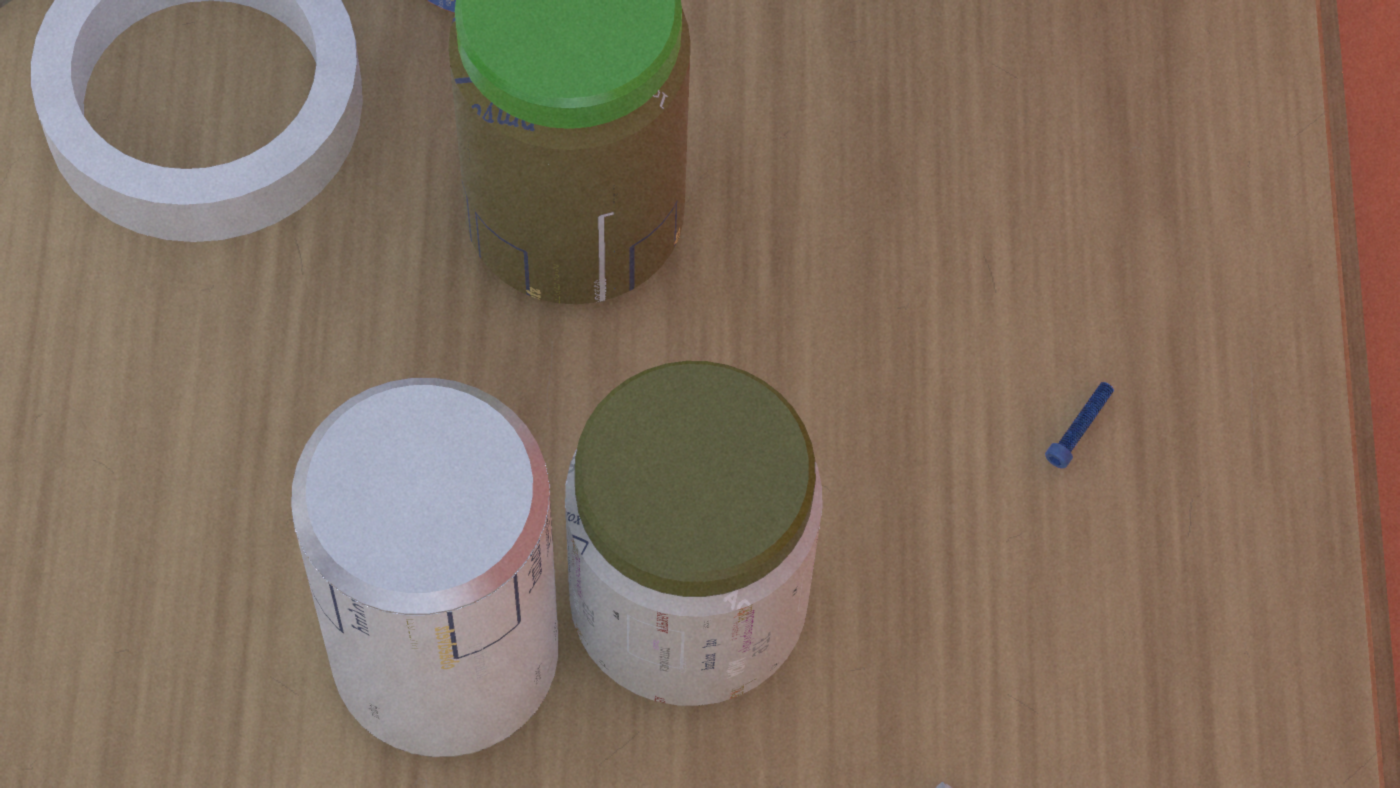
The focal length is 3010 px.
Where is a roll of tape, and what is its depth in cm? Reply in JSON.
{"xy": [197, 191], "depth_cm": 91.4}
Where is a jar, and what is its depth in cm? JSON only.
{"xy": [692, 532], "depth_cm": 79.0}
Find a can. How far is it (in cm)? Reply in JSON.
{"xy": [430, 563], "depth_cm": 75.9}
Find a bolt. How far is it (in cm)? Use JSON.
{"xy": [1078, 427], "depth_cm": 90.7}
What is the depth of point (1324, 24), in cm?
204.2
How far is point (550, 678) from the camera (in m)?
0.865
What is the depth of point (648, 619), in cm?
81.0
